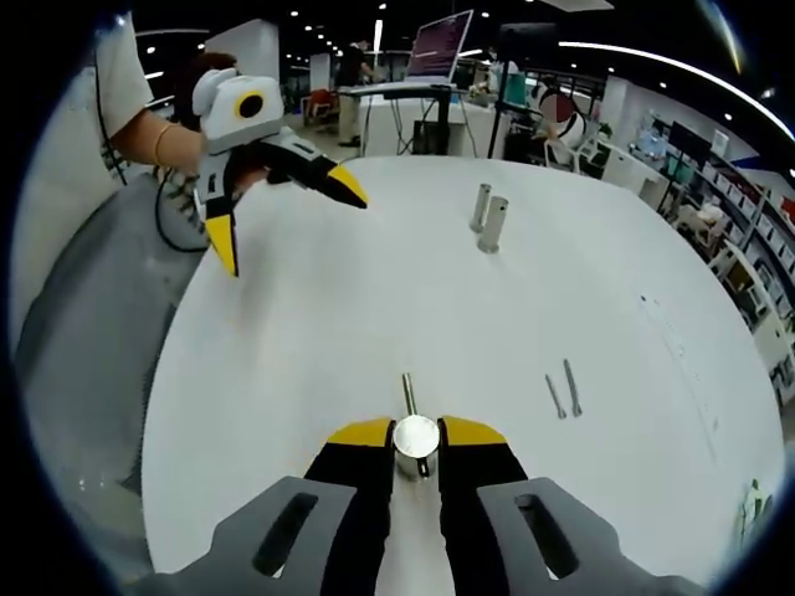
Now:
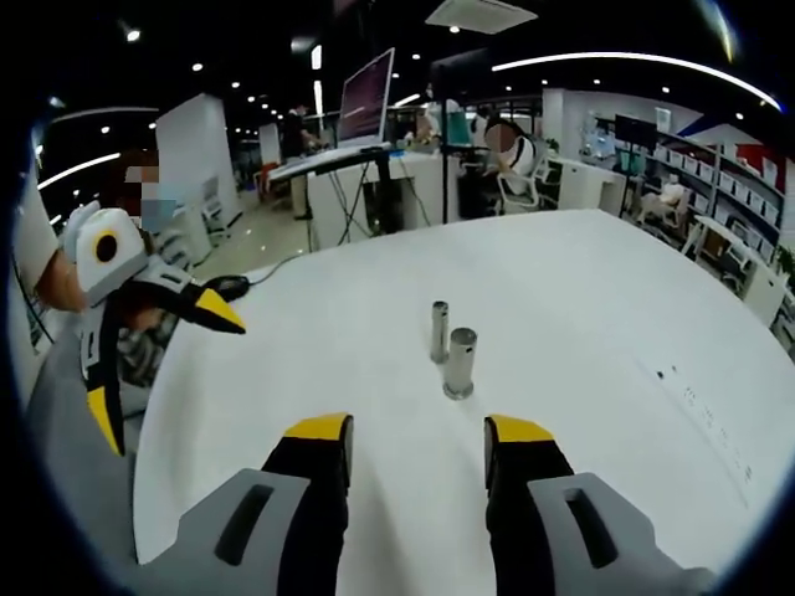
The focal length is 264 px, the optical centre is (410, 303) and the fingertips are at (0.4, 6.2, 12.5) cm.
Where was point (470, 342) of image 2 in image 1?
[504, 204]
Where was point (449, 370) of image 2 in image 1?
[483, 234]
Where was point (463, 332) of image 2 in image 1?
[500, 200]
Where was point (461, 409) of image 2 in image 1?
[489, 261]
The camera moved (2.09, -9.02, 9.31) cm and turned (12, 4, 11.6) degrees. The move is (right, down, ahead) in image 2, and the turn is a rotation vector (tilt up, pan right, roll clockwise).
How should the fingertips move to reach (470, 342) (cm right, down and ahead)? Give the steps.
Same point in image 1: (504, 204)
Lens distortion: too large to triangulate
Depth by eye ≈ 17.7 cm
Right of the camera = (x - centre x) * depth / focal length = (470 - 410) * 17.7 / 264 = 4.0 cm
Down from the camera = (y - centre y) * depth / focal length = (342 - 303) * 17.7 / 264 = 2.6 cm
From the fingertips = (right, down, depth) - fingertips = (4.0, 2.6, 17.7) - (0.4, 6.2, 12.5) = (3.6, -3.6, 5.2) cm
Between the fingers? no
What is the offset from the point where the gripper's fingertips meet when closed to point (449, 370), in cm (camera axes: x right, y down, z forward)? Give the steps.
Same point in image 1: (483, 234)
Lens distortion: too large to triangulate
Depth by eye ≈ 20.3 cm
Right of the camera ≈ 3.0 cm
Down from the camera ≈ 5.4 cm
From the fingertips = (right, down, depth) - fingertips = (3.0, 5.4, 20.3) - (0.4, 6.2, 12.5) = (2.6, -0.8, 7.8) cm
Between the fingers? no
